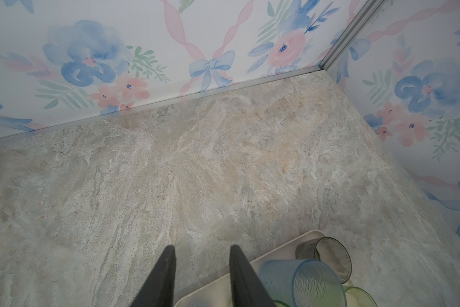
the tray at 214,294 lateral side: right
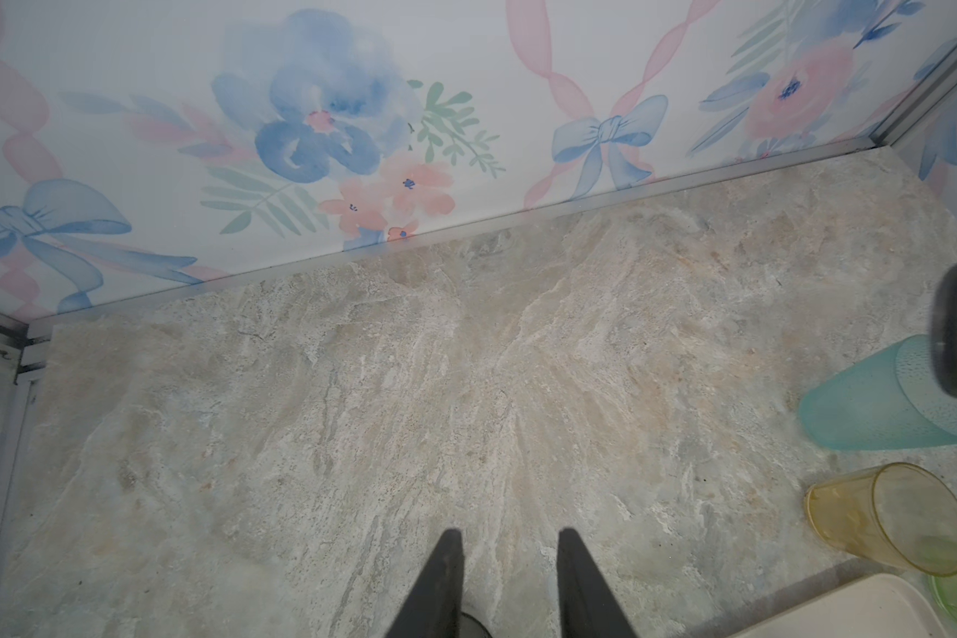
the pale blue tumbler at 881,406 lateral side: right
